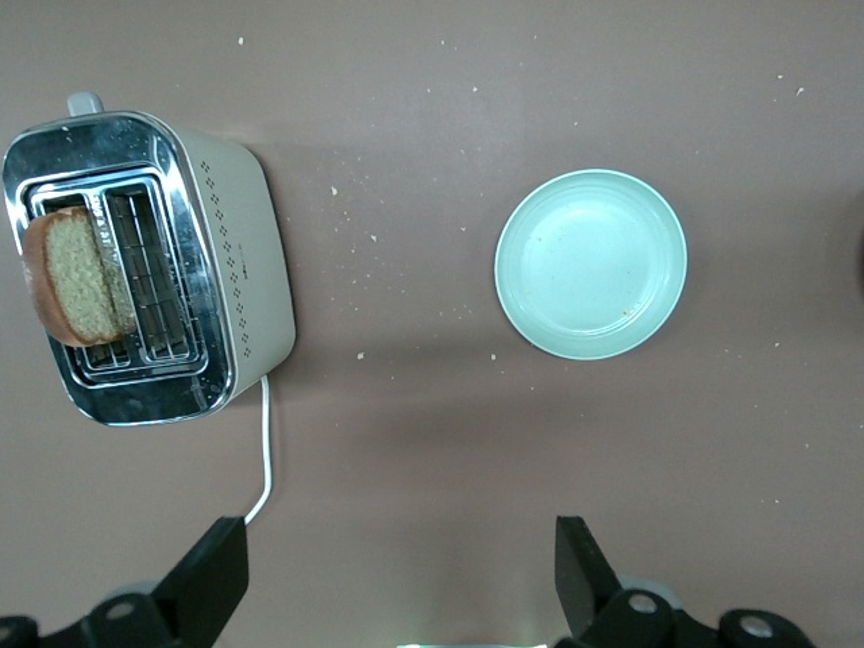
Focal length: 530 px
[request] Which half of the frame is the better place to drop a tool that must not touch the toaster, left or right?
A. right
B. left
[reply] A. right
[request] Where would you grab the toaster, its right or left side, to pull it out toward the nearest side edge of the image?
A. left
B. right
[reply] A. left
